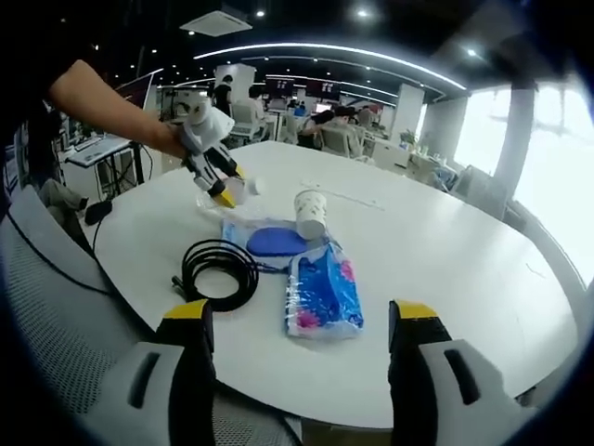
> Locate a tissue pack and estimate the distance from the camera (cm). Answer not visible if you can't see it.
column 323, row 291, 25.3 centimeters
